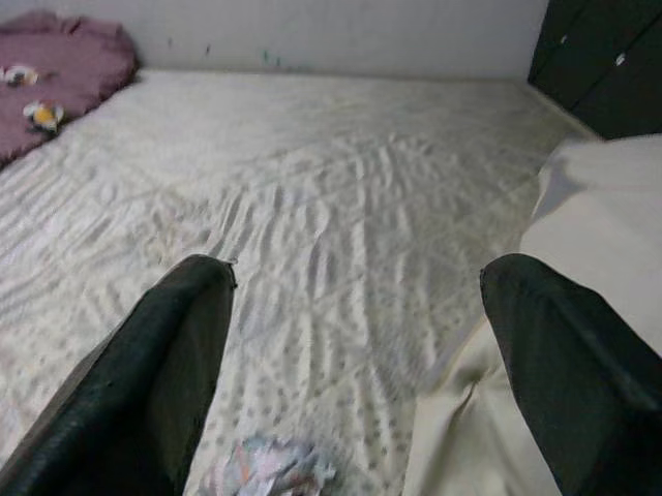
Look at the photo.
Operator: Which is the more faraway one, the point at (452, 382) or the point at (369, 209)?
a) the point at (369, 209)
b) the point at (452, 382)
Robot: a
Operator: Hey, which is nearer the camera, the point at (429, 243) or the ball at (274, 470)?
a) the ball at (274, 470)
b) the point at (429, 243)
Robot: a
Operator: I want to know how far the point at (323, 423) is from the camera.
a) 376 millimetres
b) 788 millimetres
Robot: a
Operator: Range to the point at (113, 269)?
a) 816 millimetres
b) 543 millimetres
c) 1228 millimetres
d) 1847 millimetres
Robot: b
